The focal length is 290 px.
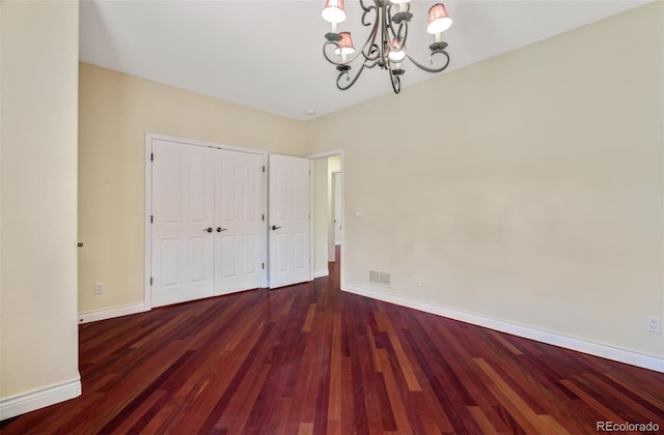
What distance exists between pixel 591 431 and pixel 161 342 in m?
3.15

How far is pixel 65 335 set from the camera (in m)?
1.81

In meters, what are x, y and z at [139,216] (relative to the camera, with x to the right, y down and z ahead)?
(-2.28, -0.01, 3.39)

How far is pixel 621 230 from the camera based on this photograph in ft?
7.47

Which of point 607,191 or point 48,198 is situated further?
point 607,191

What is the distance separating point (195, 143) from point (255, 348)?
8.98 ft

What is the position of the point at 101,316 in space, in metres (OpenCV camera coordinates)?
(-2.51, 1.08, 3.11)

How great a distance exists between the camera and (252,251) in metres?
4.37

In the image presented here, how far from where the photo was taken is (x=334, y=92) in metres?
3.79

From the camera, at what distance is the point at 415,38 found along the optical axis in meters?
2.63

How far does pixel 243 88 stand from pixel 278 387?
3400 mm

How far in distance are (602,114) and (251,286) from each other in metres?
4.41

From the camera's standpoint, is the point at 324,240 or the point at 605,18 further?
the point at 324,240

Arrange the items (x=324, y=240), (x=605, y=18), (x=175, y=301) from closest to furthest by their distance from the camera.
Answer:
(x=605, y=18)
(x=175, y=301)
(x=324, y=240)

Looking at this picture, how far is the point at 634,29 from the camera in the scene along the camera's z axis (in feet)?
7.30

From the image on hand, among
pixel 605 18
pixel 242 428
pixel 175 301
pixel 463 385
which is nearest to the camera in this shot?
pixel 242 428

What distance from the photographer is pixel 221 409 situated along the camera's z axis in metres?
1.73

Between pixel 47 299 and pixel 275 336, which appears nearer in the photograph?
pixel 47 299

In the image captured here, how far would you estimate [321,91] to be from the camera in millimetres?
3768

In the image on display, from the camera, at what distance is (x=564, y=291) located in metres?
2.53

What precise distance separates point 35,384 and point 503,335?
3620mm

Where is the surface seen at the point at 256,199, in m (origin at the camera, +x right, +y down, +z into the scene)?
(-1.15, -0.28, 4.39)

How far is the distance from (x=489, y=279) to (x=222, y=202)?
3.44m
